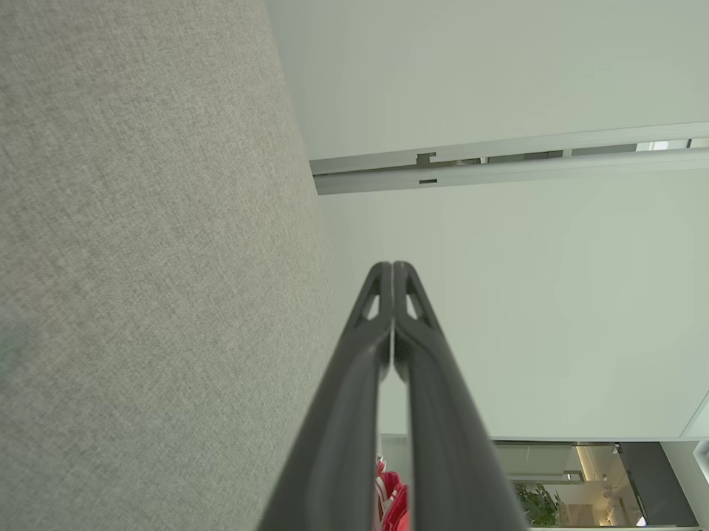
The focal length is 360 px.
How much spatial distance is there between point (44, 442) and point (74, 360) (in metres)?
0.03

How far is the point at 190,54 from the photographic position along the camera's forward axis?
205mm

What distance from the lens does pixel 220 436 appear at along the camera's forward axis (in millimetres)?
218

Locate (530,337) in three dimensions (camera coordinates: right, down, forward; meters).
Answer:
(0.443, 0.181, 0.876)

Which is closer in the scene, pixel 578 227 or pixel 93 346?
pixel 93 346

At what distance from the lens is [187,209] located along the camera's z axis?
0.651ft

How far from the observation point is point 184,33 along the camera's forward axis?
20.0cm

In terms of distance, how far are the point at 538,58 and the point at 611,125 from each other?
18.1 cm

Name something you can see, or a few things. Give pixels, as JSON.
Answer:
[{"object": "garment", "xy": [392, 501]}]

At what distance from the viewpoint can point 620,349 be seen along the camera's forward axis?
2.813 feet

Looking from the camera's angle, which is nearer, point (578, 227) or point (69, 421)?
point (69, 421)

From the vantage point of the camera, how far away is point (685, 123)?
0.56 metres

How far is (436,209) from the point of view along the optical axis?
718 millimetres

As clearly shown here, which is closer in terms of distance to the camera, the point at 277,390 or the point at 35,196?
the point at 35,196

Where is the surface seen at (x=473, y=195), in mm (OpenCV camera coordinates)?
(235, -139, 690)

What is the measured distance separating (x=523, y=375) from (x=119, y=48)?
105.8cm

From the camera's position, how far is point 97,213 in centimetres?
15.2

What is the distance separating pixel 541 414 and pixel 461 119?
0.91m
